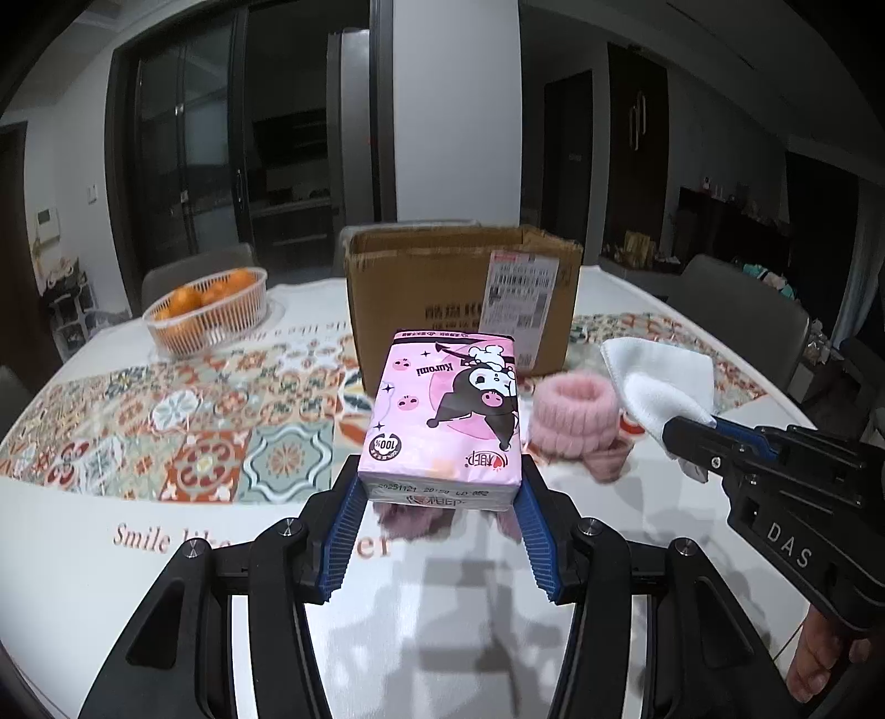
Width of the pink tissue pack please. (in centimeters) 4.7 cm
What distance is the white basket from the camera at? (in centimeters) 42.1 cm
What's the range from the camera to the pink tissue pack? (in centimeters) 10.7 cm
